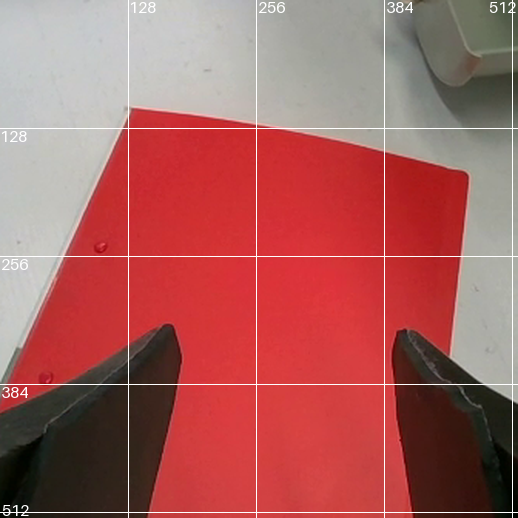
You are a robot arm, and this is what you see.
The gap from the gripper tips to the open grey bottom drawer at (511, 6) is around 16.9 inches.
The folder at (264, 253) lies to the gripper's left.
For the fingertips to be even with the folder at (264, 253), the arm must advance 6.7 inches.
